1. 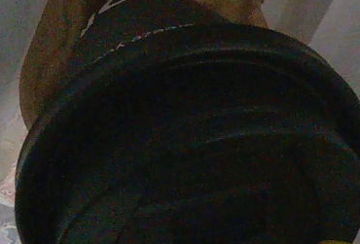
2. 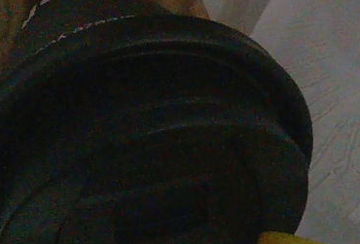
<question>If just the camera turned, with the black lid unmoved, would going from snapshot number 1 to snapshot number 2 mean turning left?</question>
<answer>no</answer>
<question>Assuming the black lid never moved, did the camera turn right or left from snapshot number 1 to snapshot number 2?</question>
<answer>right</answer>
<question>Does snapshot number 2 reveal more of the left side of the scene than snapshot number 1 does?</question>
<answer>no</answer>
